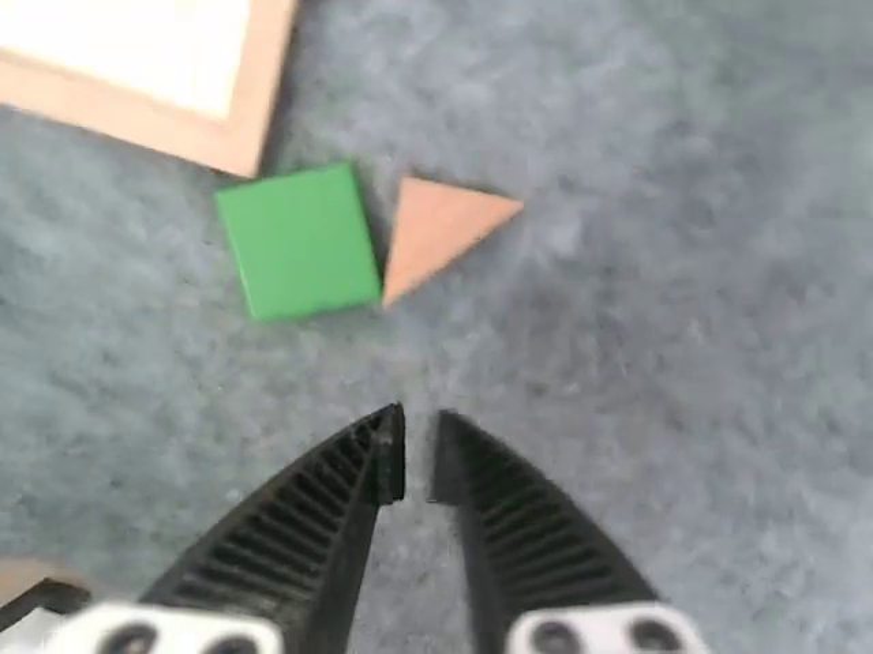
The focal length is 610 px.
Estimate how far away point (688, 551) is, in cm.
20.8
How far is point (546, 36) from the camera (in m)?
0.165
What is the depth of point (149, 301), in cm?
16.6
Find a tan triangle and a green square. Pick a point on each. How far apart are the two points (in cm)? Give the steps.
Tan triangle: pixel (441, 218), depth ≈ 16.3 cm
Green square: pixel (298, 235), depth ≈ 15.9 cm
Difference in the image plane ≈ 3.7 cm
Depth difference = 16.3 − 15.9 = 0.4 cm
Distance = √(difference in the image plane² + depth difference²) = √(3.7² + 0.4²) = 3.7 cm
